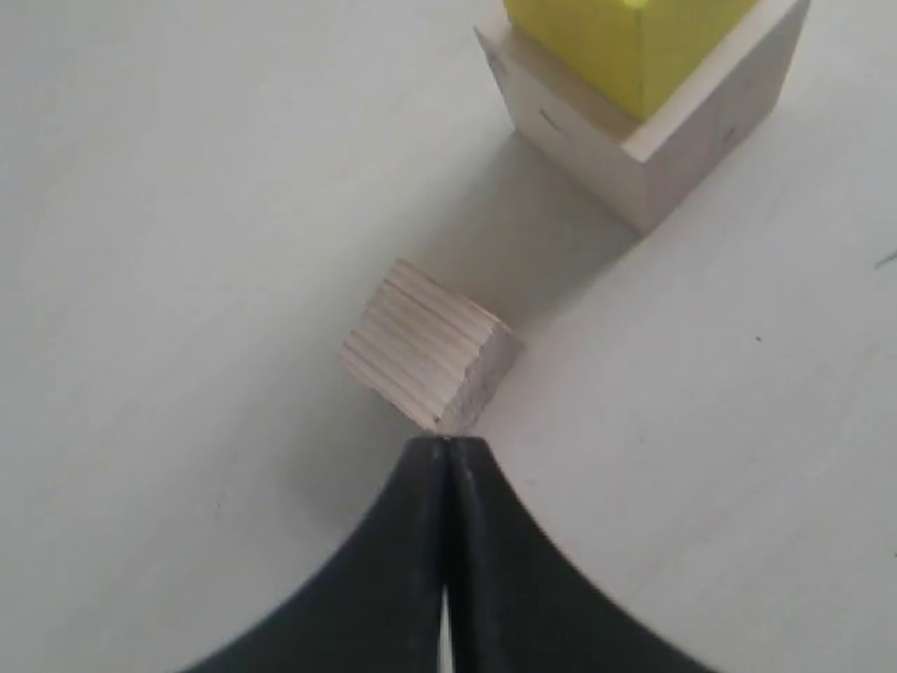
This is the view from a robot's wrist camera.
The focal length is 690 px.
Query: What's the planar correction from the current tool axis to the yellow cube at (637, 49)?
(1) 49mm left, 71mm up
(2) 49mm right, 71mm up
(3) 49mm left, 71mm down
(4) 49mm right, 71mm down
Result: 2
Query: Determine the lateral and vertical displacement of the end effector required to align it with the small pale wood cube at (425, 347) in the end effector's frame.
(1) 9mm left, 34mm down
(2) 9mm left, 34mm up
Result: 1
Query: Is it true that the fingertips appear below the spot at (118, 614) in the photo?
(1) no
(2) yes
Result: 1
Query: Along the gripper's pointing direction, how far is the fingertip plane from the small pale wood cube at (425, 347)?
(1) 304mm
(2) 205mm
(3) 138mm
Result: 3
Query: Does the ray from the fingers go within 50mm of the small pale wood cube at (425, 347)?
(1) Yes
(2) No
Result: 1
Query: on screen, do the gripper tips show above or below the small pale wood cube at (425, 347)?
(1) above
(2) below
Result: 2
